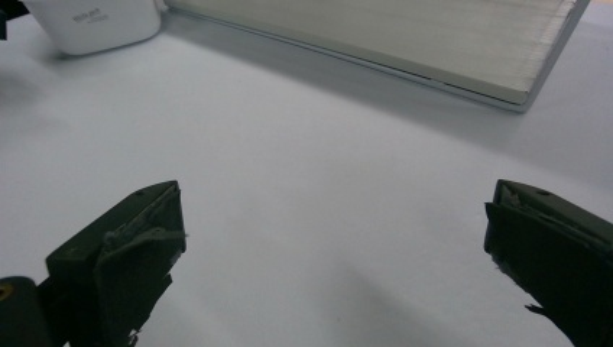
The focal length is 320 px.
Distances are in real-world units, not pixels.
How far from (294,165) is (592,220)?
145 millimetres

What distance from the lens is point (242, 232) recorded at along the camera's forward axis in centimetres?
16.7

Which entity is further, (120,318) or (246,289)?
(246,289)

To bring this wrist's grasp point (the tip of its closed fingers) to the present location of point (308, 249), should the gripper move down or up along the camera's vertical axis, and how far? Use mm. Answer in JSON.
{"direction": "down", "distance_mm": 31}

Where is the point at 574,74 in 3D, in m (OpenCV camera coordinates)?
(0.194, -0.071, 0.225)

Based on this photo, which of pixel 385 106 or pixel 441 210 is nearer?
pixel 441 210

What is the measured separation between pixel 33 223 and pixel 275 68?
0.199 m

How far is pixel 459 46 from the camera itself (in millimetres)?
237

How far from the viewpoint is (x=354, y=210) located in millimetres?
170

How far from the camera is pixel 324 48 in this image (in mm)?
273

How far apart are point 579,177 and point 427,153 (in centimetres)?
7.9

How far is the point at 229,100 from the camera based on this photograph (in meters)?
0.245

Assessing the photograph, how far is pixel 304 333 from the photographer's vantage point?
0.132 metres

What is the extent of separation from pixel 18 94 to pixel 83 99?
0.219 ft

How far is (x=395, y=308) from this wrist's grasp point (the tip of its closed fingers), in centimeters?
6.4

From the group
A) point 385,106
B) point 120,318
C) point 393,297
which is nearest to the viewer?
point 120,318

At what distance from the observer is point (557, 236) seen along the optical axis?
0.067 metres

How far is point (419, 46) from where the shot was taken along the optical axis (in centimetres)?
24.3

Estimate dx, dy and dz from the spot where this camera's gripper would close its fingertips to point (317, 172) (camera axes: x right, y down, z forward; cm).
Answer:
(-0.2, -0.7, 7.7)

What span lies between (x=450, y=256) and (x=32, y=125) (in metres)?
0.309

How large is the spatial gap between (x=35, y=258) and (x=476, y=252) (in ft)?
0.744

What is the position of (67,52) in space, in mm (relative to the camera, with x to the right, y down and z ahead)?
(-232, -117, 303)

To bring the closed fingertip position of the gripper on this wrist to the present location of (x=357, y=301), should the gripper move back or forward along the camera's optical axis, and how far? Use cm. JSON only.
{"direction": "forward", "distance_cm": 2.6}

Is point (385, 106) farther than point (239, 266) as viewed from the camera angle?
Yes

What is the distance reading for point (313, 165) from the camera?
19.3 centimetres

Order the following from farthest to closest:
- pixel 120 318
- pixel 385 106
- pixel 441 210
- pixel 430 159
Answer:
pixel 385 106 → pixel 430 159 → pixel 441 210 → pixel 120 318

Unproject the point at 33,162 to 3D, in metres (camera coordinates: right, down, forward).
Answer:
(-0.189, -0.007, 0.216)
